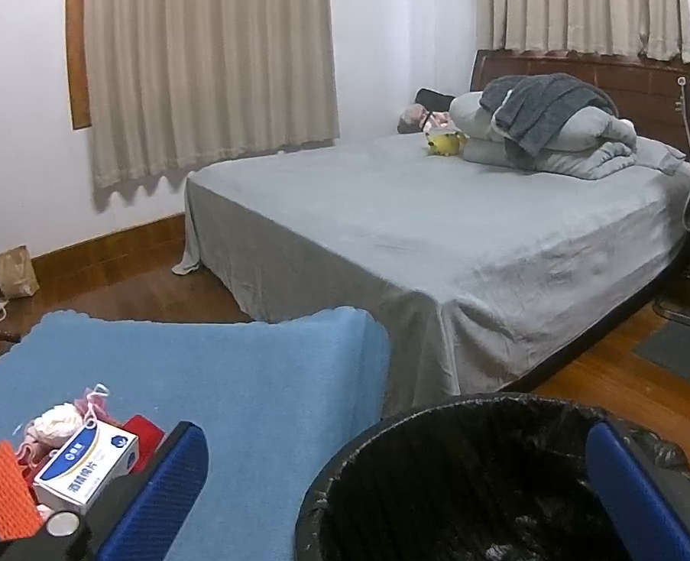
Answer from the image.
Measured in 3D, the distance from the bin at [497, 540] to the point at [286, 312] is 1.141 m.
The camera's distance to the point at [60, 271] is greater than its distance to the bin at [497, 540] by 1.917 m.
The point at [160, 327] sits 0.702 m from the camera.
